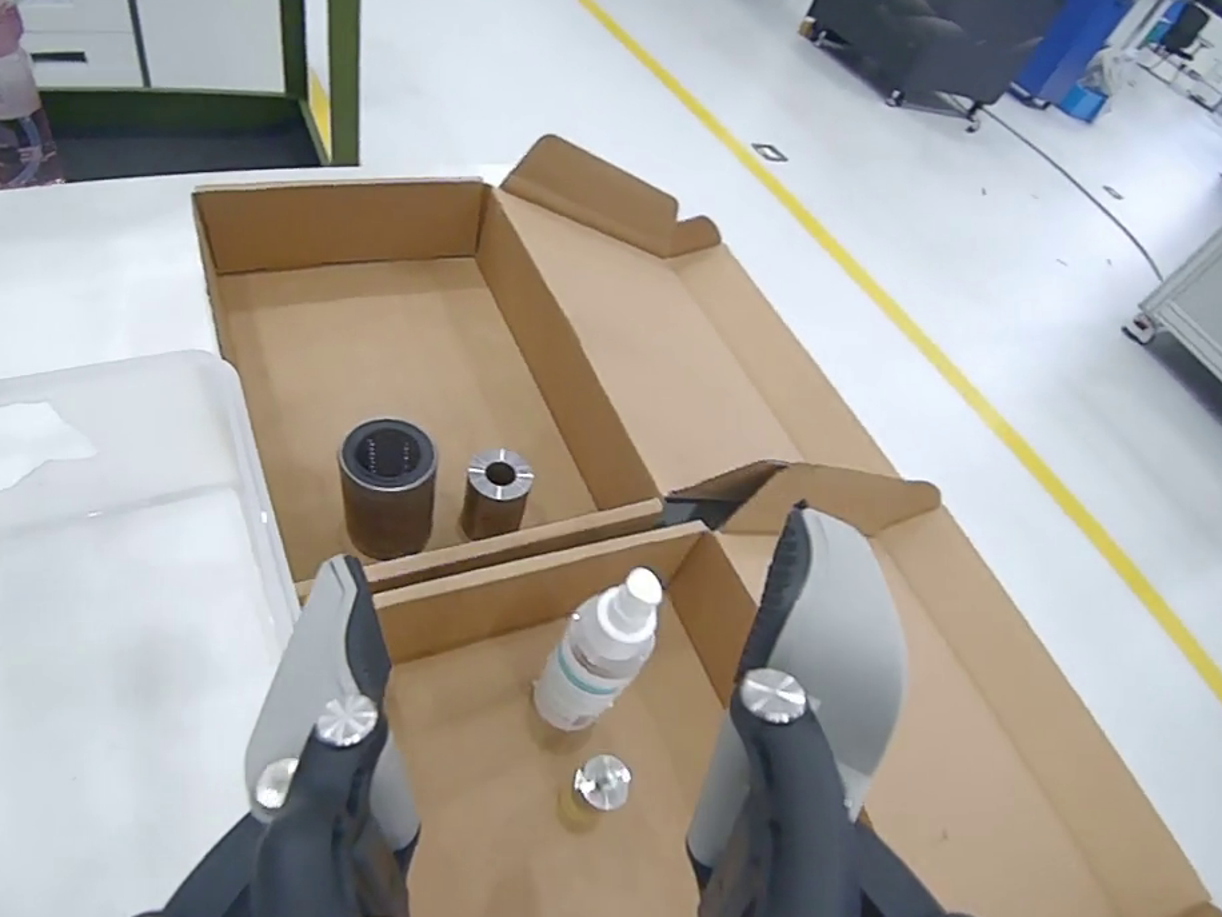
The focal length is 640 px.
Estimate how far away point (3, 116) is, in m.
0.641
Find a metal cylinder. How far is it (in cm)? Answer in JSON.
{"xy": [386, 454], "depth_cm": 35.3}
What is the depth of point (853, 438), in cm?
53.4
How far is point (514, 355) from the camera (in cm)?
49.1
